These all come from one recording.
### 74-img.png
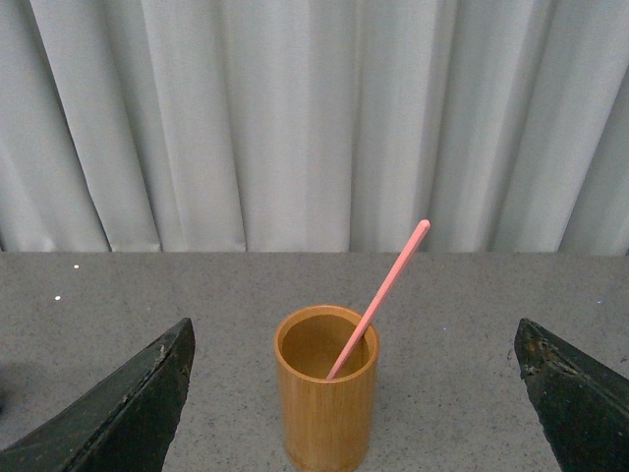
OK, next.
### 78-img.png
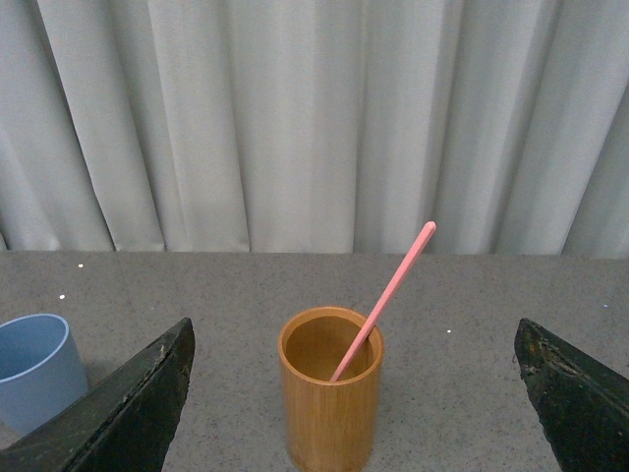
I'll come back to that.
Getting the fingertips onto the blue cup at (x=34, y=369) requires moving 23 centimeters left, 18 centimeters down and 14 centimeters forward.
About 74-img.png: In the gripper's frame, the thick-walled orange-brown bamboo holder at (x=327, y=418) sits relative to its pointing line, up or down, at 19 centimeters down.
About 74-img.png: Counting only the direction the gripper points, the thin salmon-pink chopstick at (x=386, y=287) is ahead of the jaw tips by 17 centimeters.
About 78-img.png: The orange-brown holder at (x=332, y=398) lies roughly 19 centimeters from the fingertips.
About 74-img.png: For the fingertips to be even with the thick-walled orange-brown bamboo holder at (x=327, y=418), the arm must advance 11 centimeters.
